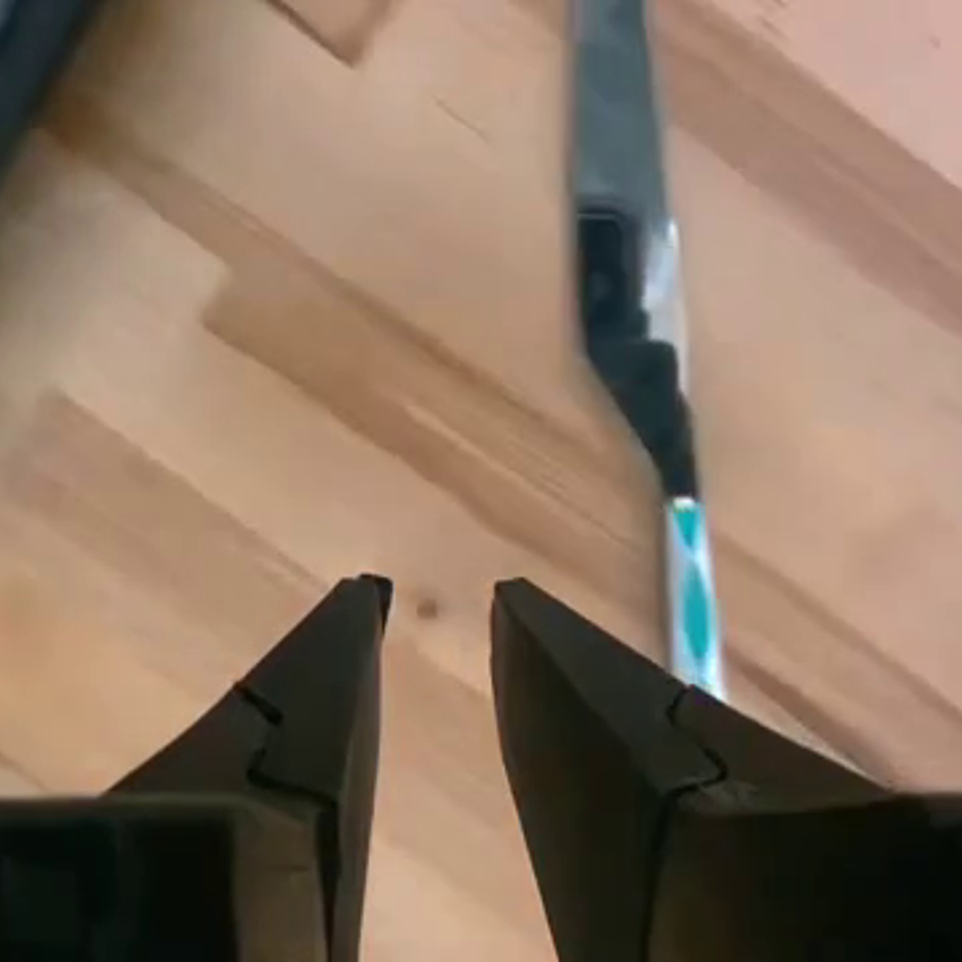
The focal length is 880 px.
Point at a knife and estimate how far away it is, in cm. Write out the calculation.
Location: (626, 228)
Edge pixels: (587, 355), (686, 344)
Span in pixels = sqrt((686 - 587)**2 + (355 - 344)**2) = 100 px
Real span ~ 1.8 cm
Distance = focal length * real span / span in pixels = 880 * 1.8 / 100 = 15.8 cm
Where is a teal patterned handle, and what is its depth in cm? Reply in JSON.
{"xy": [698, 653], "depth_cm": 17.2}
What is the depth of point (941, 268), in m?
0.152
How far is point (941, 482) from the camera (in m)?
0.161
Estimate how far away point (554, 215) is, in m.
0.161
